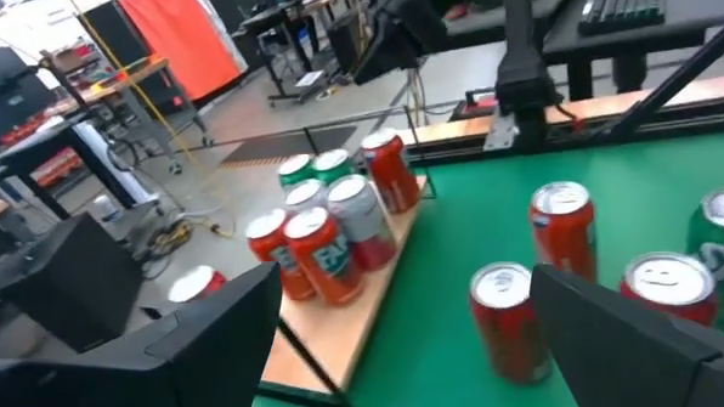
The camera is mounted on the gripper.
Query: How far back from the lens is the green Sprite can @ (x=723, y=224)? (in mm) No need to be exact.
Result: 316
Query: Tell me whether the jaws would still fall short of the red can @ (x=668, y=281) once pushed 280 millimetres along their axis. Yes or no?
Result: No
Query: In this picture, the red can @ (x=668, y=281) is left of the gripper or right?
Result: right
Query: How much do I need to move up or down, in my own frame, to center the gripper on the red can @ (x=668, y=281)? (in mm) No need to be exact.
Result: down: 97
Query: Is the green Sprite can @ (x=723, y=224) to your left, gripper-wise? Yes or no?
Result: No
